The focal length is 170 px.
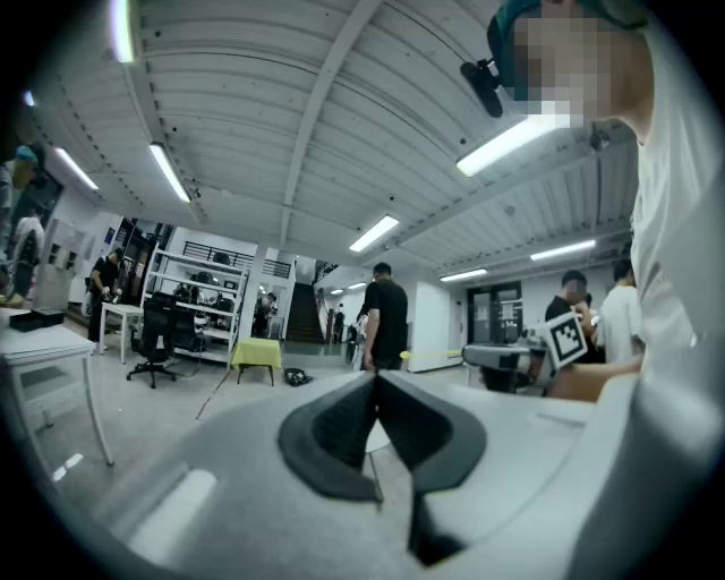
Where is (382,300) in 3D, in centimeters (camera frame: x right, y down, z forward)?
(11.9, 12.3, 161.4)

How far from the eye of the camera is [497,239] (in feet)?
10.476

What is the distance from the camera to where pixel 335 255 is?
16.115 feet

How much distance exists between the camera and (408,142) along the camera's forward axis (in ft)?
5.190

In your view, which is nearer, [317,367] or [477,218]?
[477,218]

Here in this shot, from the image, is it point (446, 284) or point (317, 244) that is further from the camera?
point (446, 284)

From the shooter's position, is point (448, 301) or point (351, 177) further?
point (448, 301)

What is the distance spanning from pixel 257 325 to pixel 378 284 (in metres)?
6.362

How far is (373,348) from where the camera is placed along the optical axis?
4.980 ft

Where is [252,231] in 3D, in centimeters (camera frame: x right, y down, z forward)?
(-301.1, -144.2, 374.6)

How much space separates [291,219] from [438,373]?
18.459 feet

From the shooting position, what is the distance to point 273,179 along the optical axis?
2209 millimetres

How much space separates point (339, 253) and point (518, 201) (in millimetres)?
4403

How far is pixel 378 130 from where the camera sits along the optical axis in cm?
148.0

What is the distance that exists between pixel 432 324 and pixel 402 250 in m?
2.482

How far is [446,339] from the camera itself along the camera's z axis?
5.368 metres

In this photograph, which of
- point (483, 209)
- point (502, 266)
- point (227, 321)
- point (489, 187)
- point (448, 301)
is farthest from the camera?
point (448, 301)

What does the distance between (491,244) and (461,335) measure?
3743mm

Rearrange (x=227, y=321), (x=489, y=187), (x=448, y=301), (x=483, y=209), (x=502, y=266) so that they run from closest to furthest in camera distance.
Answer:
1. (x=489, y=187)
2. (x=483, y=209)
3. (x=227, y=321)
4. (x=502, y=266)
5. (x=448, y=301)

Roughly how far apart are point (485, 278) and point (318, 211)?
5.679 metres

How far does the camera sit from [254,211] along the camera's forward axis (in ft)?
9.896

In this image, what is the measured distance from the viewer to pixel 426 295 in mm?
5101

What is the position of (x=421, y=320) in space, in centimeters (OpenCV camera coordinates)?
(154.3, 95.4, 488.7)
